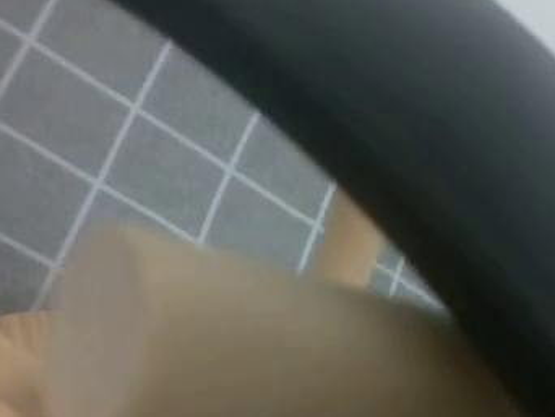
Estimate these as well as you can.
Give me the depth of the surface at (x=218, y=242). 42.7 centimetres
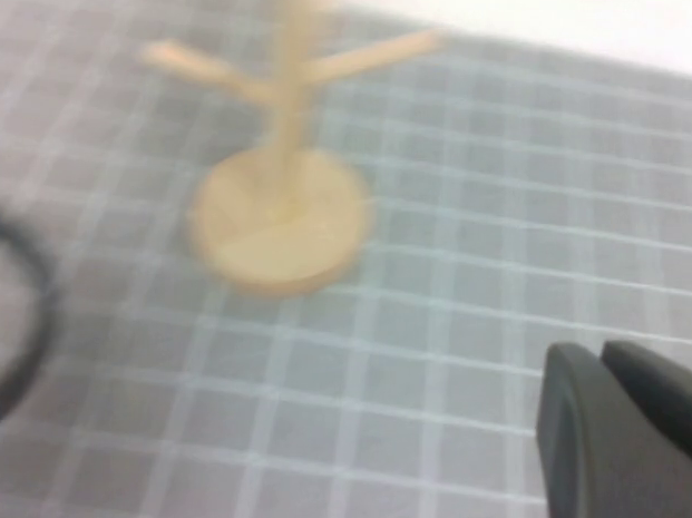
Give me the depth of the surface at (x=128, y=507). 34.7 centimetres
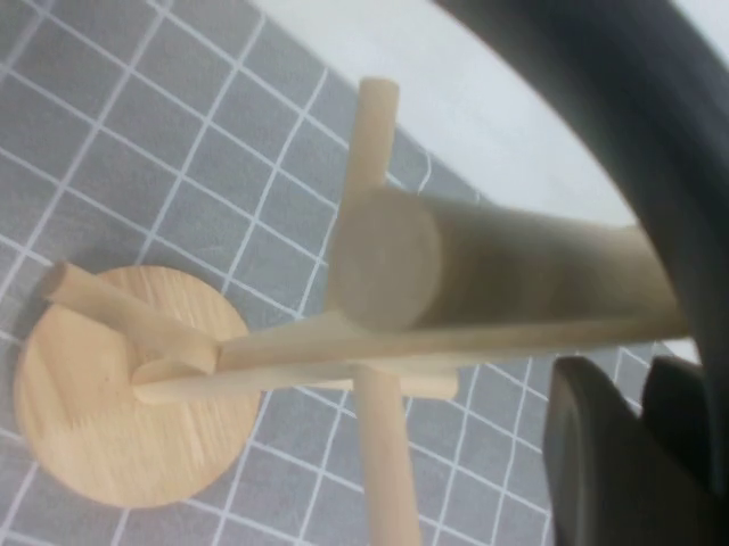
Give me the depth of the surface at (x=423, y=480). 44.7 centimetres
